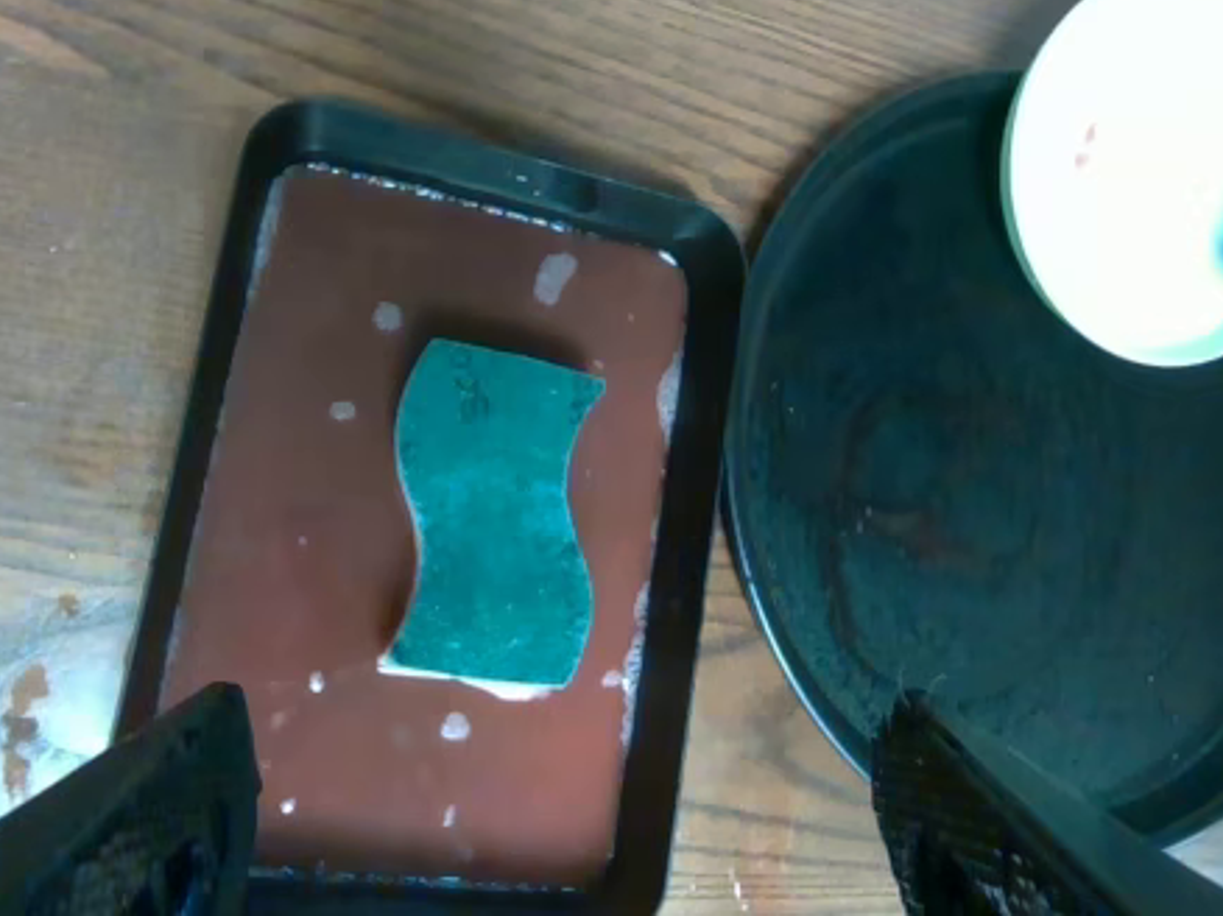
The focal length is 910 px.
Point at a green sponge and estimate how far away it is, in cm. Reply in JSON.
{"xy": [490, 512], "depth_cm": 32.1}
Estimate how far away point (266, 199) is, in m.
0.336
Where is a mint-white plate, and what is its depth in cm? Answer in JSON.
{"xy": [1171, 163], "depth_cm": 45.1}
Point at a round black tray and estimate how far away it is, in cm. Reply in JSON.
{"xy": [1012, 526], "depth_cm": 41.7}
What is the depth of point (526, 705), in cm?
34.5
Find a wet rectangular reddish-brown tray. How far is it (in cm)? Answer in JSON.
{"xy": [308, 386], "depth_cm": 33.4}
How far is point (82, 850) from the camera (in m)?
0.064
